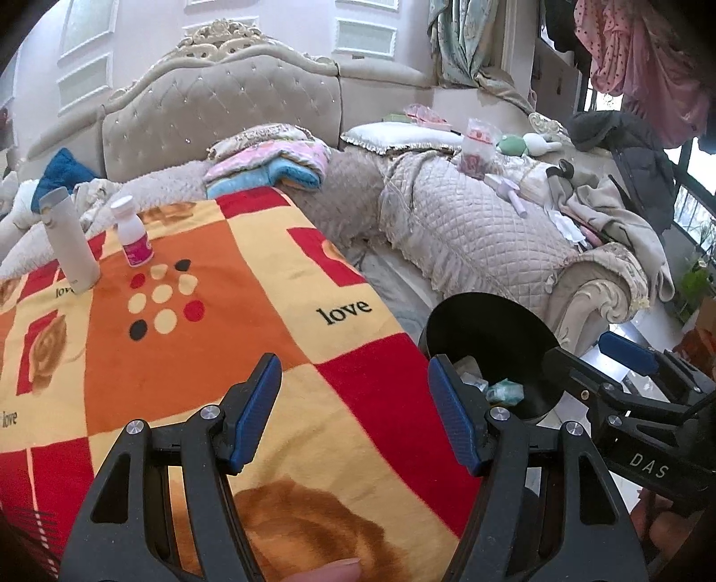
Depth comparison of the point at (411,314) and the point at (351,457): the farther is the point at (411,314).
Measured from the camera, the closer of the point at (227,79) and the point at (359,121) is the point at (227,79).
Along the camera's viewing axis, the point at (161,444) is 0.06 m out.
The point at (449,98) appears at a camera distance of 1.49 m.
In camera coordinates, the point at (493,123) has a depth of 1.25 m.
